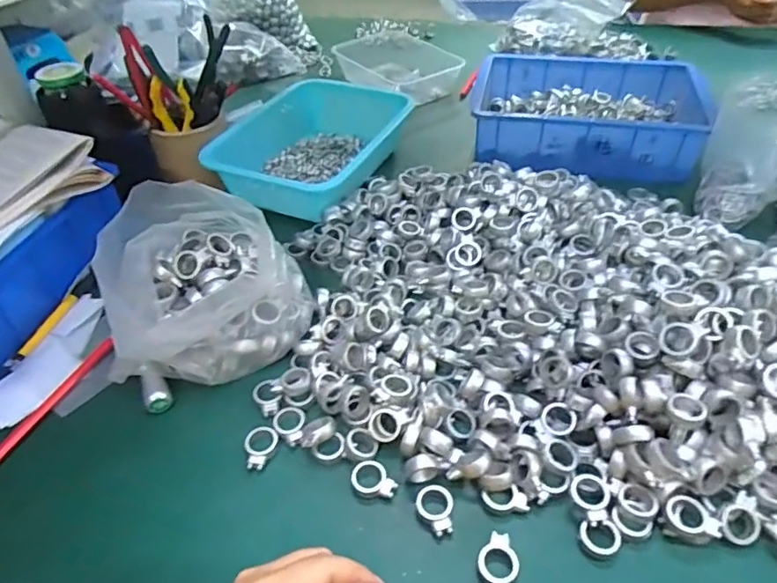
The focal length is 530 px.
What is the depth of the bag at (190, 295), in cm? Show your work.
Opposite edges: (97, 285), (307, 285)
True size ≈ 19.3 cm
Apparent size = 307 - 97 = 210 px
Distance from the camera = focal length · true size / apparent size = 530 · 19.3 / 210 = 48.7 cm
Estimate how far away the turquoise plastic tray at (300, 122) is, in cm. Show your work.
Opposite edges: (259, 208), (401, 92)
True size ≈ 24.9 cm
Apparent size = √((401 - 259)² + (208 - 92)²) = 183 px
Distance from the camera = focal length · true size / apparent size = 530 · 24.9 / 183 = 72.1 cm
